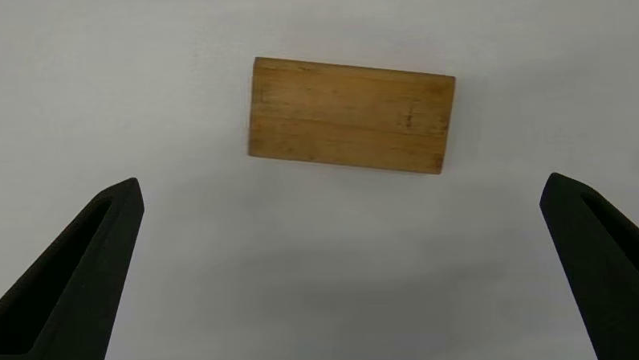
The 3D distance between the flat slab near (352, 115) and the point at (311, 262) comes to 5.8 cm.
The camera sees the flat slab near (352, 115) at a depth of 17.6 cm.
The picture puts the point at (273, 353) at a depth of 19.9 cm.
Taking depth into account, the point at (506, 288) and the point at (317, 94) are 10.4 cm apart.
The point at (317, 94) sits 17.5 cm from the camera.
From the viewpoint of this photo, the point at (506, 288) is 20.1 cm away.
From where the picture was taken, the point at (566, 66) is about 19.3 cm away.
